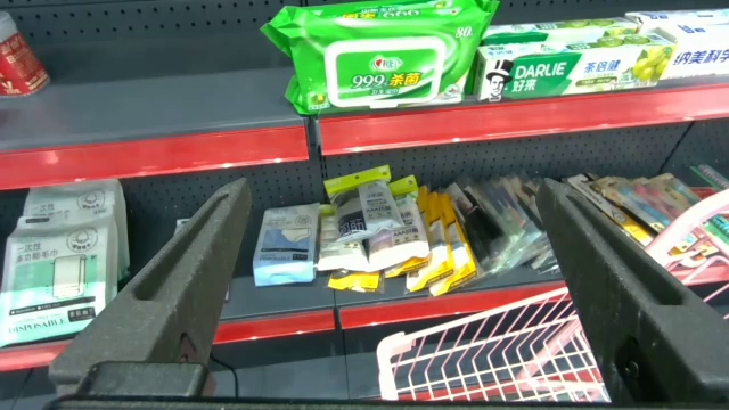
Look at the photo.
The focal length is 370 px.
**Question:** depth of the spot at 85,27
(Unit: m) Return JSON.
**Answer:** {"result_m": 0.583}

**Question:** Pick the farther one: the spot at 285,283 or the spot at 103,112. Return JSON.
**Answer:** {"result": "spot at 285,283"}

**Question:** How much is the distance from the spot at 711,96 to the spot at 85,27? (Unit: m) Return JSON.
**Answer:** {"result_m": 0.901}

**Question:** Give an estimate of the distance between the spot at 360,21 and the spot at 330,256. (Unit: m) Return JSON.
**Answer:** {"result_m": 0.504}

